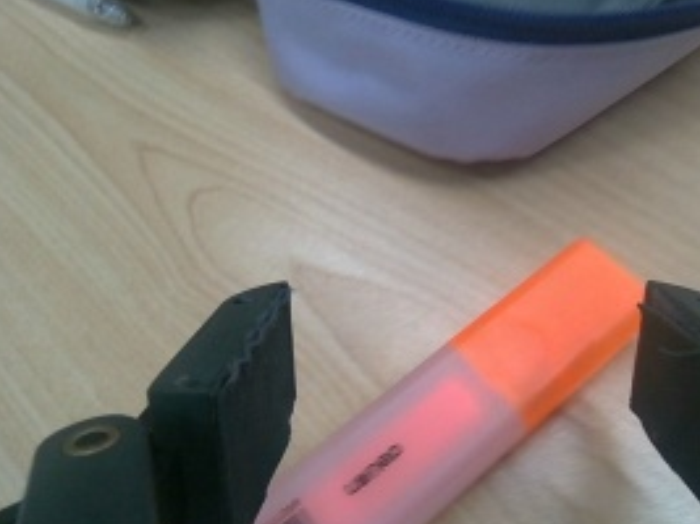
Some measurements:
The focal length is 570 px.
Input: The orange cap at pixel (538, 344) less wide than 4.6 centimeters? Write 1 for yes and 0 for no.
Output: 1
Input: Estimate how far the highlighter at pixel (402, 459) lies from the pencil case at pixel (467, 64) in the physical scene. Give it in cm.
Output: 9.0
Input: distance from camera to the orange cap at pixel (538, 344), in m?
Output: 0.114
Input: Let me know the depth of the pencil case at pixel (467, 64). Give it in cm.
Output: 13.2
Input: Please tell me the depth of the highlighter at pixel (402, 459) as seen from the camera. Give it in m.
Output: 0.105
